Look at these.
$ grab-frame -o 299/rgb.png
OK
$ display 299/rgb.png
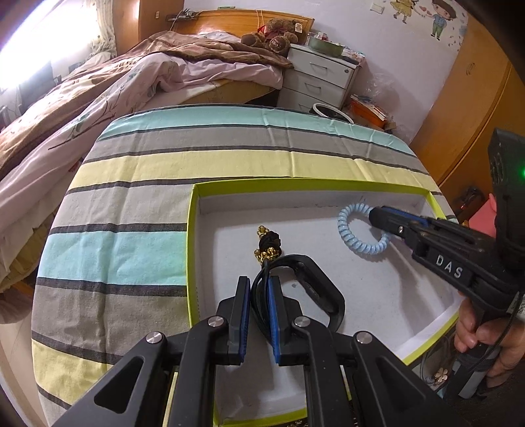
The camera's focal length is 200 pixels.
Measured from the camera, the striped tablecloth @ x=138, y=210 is 14.9 centimeters away.
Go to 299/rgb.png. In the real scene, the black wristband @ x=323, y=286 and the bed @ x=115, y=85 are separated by 65.9 centimeters, point to point.
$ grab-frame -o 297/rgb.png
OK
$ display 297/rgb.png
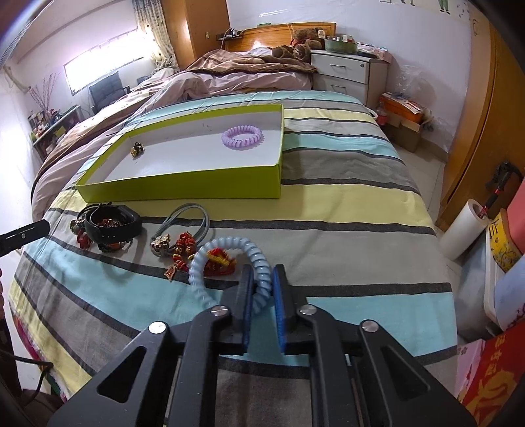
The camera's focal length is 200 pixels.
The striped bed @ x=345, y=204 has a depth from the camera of 15.8 centimeters.
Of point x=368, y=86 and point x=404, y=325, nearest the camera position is point x=404, y=325.
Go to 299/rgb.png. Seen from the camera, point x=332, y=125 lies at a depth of 28.4 centimeters.
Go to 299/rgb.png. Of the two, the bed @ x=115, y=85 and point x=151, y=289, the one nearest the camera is point x=151, y=289.
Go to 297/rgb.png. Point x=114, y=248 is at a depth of 14.9 centimeters.
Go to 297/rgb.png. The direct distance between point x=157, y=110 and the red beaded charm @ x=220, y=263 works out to 50.9 centimeters.
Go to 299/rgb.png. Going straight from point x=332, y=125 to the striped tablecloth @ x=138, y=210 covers 30.3 centimeters.
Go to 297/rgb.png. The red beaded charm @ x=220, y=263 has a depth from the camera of 12.5 centimeters.
